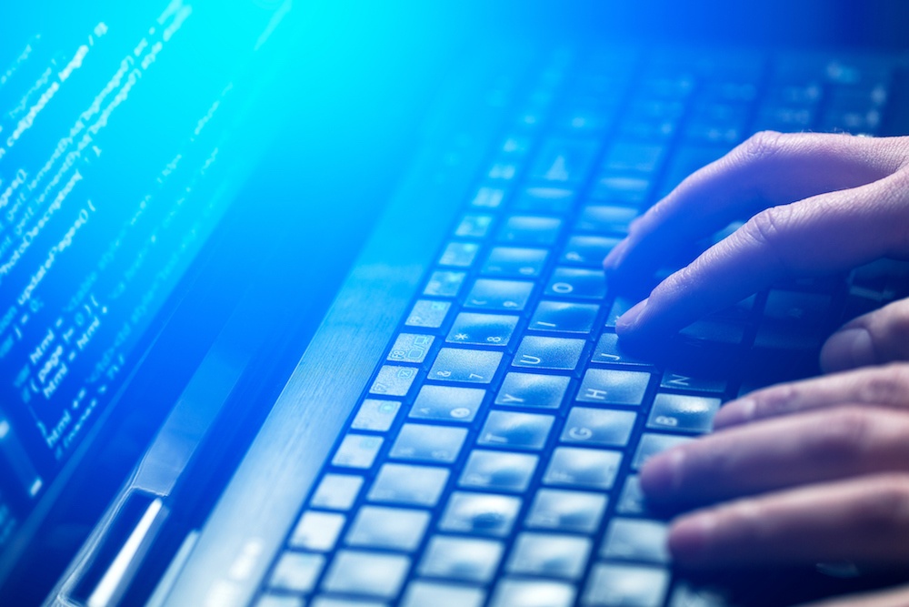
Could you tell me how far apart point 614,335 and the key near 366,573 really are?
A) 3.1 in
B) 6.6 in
A)
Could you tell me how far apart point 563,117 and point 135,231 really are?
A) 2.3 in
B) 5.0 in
B)
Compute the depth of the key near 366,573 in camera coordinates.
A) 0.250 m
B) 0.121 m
A)
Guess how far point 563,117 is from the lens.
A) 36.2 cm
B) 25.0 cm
A)
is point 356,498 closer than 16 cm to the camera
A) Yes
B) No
B)
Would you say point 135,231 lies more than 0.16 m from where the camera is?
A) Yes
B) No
A)
